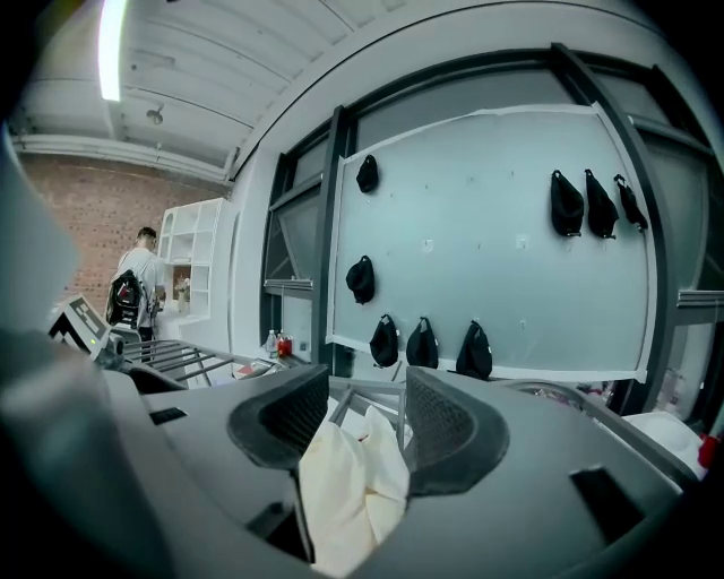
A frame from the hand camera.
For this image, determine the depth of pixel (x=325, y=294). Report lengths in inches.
40.2 in
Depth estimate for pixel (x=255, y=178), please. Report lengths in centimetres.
141.1 cm
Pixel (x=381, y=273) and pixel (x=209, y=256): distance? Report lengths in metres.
1.606 m
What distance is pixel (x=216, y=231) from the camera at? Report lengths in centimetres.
127.2 cm
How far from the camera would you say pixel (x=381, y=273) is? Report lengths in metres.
0.869 m
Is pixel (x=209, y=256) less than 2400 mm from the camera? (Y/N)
Y
